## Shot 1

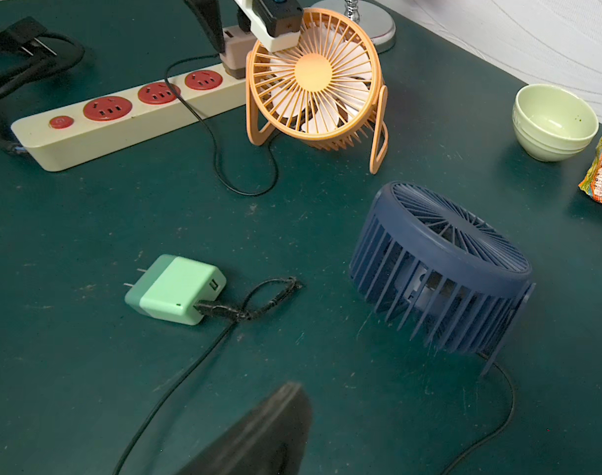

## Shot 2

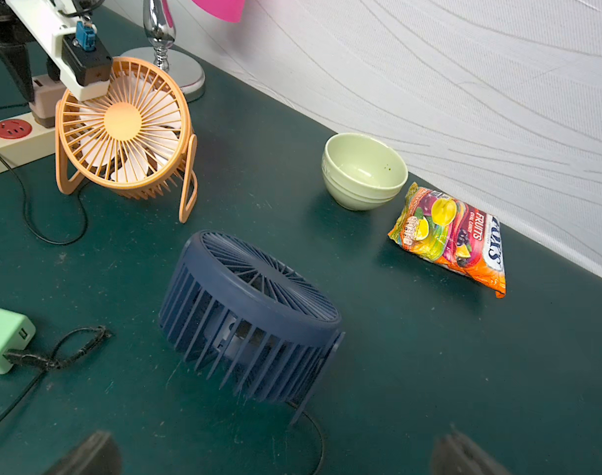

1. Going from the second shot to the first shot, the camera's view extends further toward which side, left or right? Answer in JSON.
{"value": "left"}
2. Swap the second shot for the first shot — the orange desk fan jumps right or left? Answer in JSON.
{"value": "right"}
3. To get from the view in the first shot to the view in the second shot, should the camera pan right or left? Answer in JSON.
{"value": "right"}
